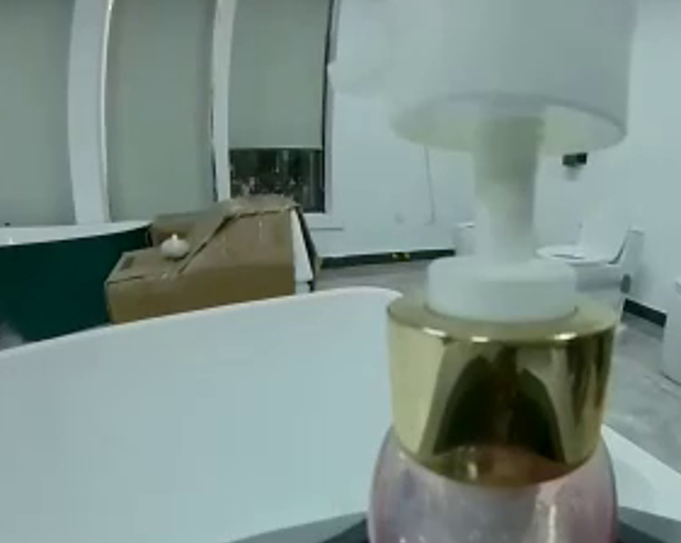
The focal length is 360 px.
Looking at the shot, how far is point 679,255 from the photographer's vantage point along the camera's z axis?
5.378 feet

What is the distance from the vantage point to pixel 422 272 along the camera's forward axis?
306.7 cm

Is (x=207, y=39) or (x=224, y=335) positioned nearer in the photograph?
(x=224, y=335)

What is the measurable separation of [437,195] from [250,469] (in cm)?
308.1

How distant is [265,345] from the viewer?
70.9cm

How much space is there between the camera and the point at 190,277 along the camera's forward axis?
1504 mm

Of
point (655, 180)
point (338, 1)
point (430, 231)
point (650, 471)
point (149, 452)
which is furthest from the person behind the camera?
point (430, 231)

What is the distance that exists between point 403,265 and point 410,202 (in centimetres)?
57.9

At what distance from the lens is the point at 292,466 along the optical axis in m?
0.721

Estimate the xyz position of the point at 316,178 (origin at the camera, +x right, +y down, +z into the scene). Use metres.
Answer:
(-0.216, -0.772, 3.199)

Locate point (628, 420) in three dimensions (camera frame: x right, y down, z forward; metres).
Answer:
(1.049, 0.555, 1.006)

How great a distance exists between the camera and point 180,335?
26.29 inches

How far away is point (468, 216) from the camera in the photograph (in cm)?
349.8

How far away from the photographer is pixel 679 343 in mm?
1135

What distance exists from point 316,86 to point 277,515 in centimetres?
305.0

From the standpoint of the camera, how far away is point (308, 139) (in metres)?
3.106

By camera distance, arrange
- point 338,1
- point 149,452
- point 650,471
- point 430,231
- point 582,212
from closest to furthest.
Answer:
point 650,471 → point 149,452 → point 582,212 → point 338,1 → point 430,231

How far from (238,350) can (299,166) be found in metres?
2.642

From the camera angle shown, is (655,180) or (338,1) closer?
(655,180)

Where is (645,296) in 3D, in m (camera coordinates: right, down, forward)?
(2.009, 0.111, 1.889)

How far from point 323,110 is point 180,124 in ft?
3.579

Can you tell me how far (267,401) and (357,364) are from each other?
18.8 centimetres

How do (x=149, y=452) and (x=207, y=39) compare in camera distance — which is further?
(x=207, y=39)
